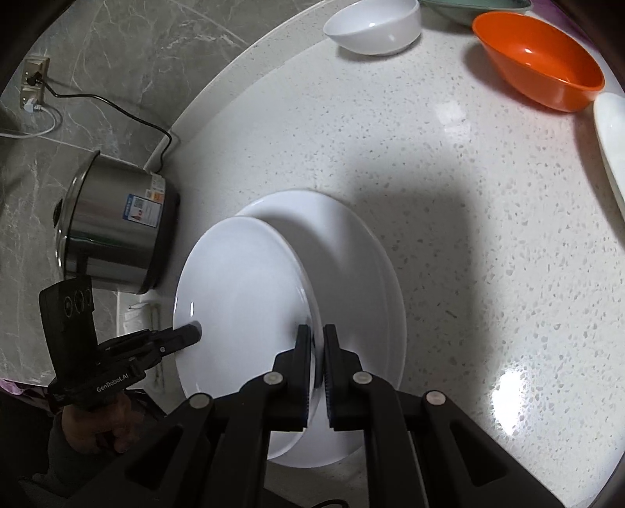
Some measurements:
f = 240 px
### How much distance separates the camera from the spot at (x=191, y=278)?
The camera is 0.204 m from the spot at (x=191, y=278).

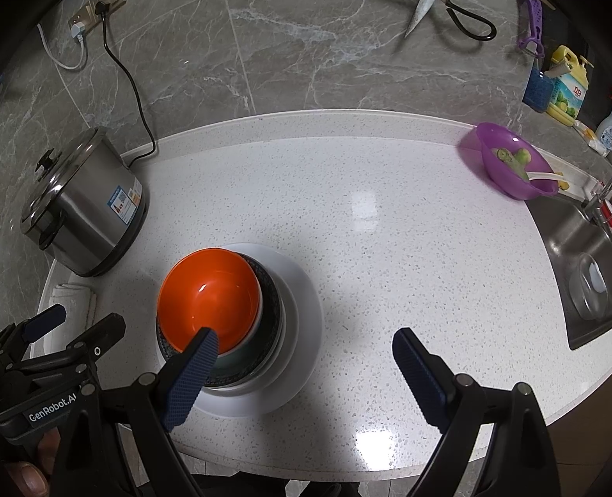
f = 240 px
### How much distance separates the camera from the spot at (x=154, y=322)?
The camera is 0.285 m from the spot at (x=154, y=322).

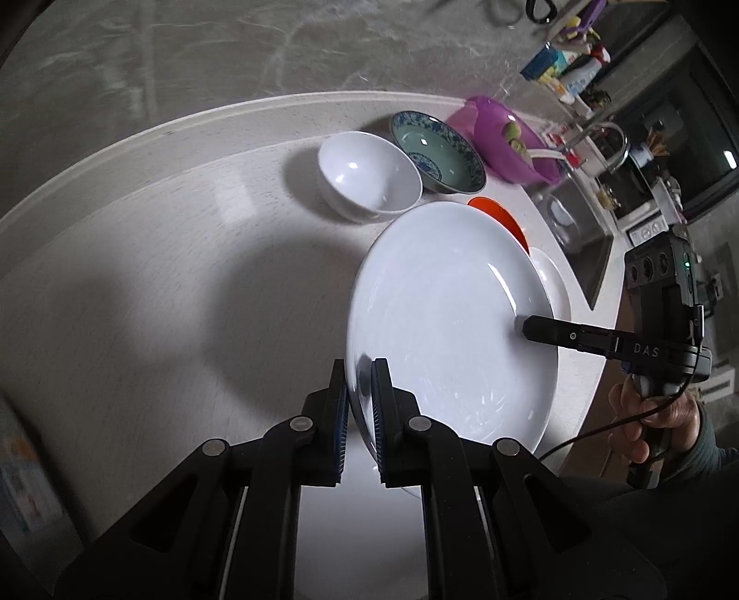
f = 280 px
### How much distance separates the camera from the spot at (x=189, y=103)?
The camera is 0.164 m from the spot at (x=189, y=103).

